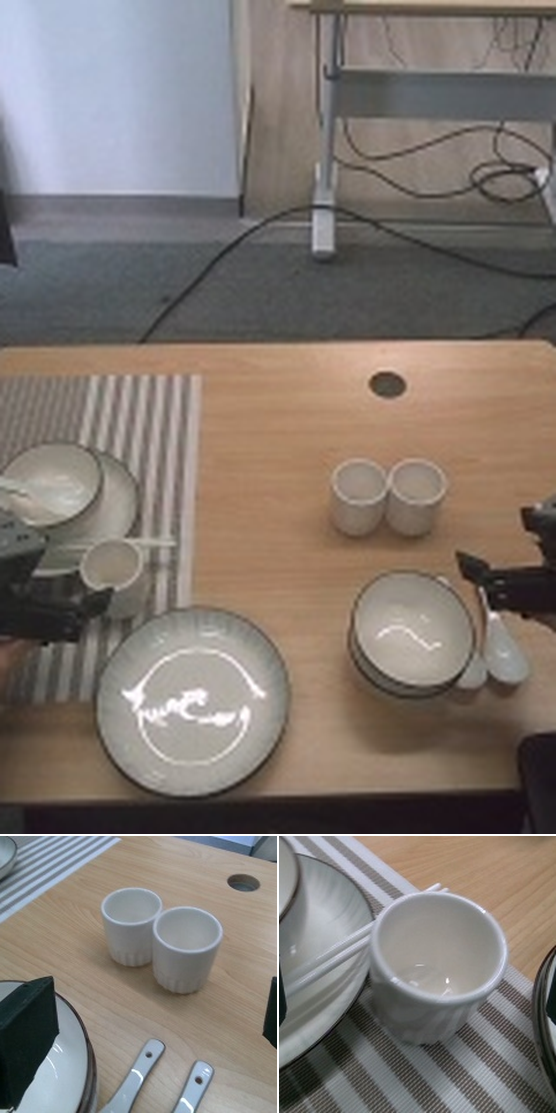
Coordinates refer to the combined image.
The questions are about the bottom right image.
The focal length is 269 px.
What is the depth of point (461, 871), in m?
0.258
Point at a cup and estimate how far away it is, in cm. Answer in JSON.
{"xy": [437, 964], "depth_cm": 17.8}
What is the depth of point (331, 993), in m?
0.169
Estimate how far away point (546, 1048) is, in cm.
12.8
